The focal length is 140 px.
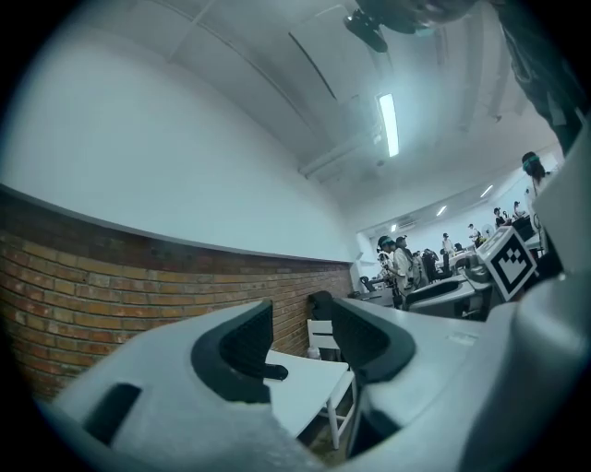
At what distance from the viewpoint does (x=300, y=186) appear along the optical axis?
1.894 meters

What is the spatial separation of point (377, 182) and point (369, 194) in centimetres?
38.7

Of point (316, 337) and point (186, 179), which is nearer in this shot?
point (186, 179)

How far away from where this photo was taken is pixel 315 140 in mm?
1959

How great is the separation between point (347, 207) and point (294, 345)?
3.097m

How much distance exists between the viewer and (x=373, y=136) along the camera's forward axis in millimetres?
1496

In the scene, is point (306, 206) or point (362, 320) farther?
point (306, 206)

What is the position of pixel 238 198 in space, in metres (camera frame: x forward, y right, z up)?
(0.923, -0.431, 0.243)

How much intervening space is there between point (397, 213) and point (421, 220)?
1.777 meters

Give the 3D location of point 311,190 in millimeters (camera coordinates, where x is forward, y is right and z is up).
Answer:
(2211, 191, 697)

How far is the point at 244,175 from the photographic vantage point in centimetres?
103.8

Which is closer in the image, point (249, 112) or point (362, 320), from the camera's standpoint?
point (362, 320)

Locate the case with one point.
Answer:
[274,372]

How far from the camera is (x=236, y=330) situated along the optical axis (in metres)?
0.056

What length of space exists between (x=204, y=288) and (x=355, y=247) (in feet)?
9.811

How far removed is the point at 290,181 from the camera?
1687 millimetres

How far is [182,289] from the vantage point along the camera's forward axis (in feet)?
1.864

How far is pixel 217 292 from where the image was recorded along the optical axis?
72.3cm
